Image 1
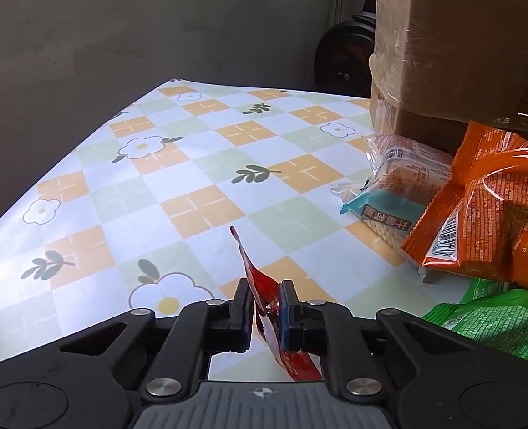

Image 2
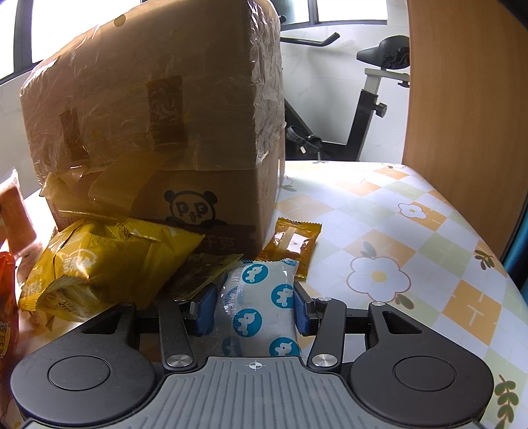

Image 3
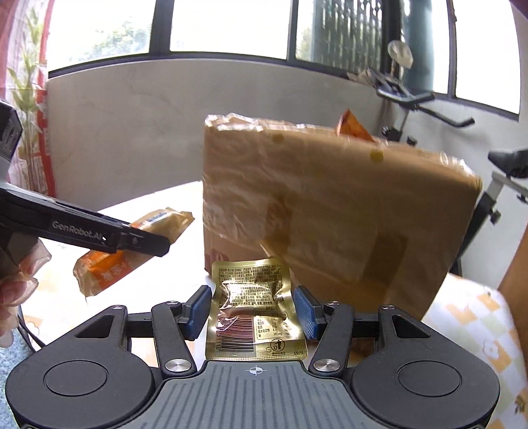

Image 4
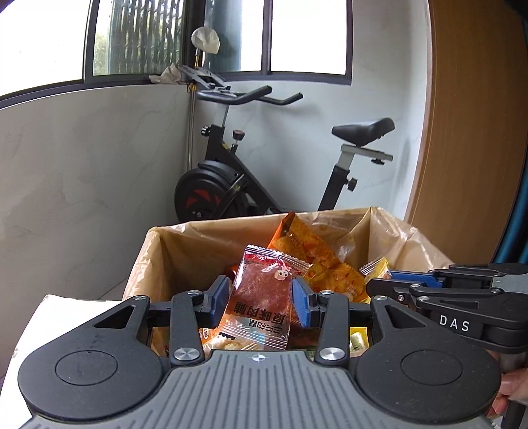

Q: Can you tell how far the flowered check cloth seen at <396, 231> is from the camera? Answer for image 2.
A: About 0.241 m.
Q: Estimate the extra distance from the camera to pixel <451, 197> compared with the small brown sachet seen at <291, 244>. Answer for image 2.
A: Pixel <451, 197> is farther by 0.169 m.
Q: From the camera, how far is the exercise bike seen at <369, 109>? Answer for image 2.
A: 0.743 m.
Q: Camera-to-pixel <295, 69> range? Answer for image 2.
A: It's 1.164 m away.
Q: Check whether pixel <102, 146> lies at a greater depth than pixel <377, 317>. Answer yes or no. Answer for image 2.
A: yes
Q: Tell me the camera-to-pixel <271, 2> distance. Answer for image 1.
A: Its depth is about 1.019 m.
